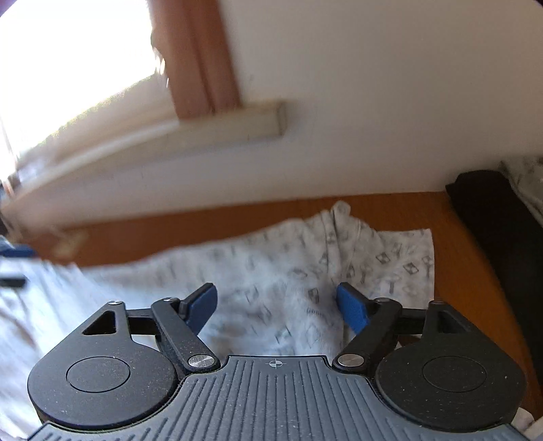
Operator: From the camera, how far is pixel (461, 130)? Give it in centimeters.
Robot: It's about 21 centimeters away.
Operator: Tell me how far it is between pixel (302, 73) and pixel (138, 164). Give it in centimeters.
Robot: It's about 20 centimeters.
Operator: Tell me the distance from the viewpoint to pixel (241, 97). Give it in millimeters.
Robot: That's 229 millimeters.
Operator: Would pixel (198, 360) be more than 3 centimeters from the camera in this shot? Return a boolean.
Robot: true
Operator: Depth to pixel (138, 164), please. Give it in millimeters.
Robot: Somewhere near 254 millimeters.
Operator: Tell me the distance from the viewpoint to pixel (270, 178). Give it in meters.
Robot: It's roughly 0.29 meters from the lens.
